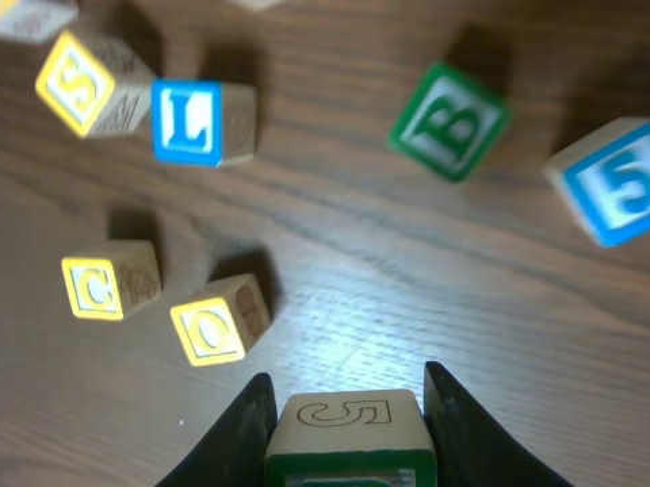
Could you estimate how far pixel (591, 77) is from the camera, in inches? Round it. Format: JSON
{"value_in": 6}
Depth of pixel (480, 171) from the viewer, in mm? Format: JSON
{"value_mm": 171}
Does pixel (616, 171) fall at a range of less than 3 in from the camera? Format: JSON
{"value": false}
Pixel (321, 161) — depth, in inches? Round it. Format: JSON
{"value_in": 7}
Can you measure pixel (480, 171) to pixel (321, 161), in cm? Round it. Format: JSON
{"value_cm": 6}
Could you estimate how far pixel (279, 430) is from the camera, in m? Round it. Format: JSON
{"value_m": 0.08}
